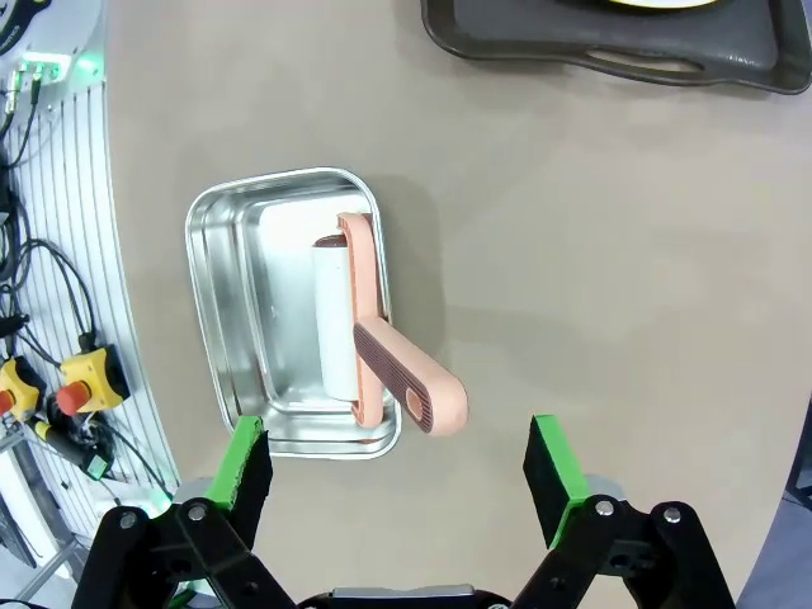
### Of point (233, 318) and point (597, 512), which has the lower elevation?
point (233, 318)

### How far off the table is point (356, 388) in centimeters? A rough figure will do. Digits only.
5

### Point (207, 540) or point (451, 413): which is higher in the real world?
point (207, 540)

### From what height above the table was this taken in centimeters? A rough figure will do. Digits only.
30

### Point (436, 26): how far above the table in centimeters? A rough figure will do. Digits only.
3

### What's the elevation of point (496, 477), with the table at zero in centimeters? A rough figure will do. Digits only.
0

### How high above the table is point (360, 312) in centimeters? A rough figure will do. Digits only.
6

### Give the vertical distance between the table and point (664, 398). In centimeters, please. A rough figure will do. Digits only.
0

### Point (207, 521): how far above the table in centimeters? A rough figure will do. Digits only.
24

